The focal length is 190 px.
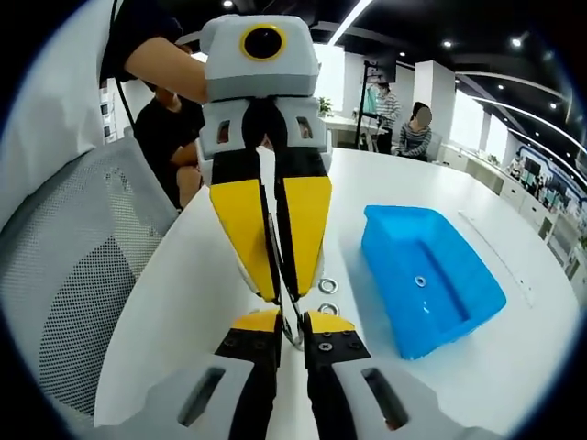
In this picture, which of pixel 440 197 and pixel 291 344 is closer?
pixel 291 344

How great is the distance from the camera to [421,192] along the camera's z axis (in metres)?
0.392

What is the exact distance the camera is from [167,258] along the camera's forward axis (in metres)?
0.193

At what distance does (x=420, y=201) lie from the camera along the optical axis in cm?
35.4

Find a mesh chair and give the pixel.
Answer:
(83,293)

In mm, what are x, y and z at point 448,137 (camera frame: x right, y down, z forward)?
(3283, -1863, 2855)

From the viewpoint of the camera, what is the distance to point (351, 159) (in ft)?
1.847

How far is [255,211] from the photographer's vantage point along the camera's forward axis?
0.070 meters

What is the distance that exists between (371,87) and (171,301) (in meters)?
2.058

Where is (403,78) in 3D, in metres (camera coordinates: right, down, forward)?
(2.467, -3.318, 2.941)

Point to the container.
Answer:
(459,303)

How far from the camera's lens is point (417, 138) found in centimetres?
159.8

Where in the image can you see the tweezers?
[292, 333]

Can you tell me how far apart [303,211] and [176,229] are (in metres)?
0.240

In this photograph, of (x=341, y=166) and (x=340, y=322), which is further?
(x=341, y=166)

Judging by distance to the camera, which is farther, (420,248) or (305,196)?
(420,248)

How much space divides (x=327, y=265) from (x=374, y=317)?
0.077 metres

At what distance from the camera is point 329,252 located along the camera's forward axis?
221 mm

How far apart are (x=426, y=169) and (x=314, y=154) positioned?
2.393 ft

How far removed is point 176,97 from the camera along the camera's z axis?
0.587 metres
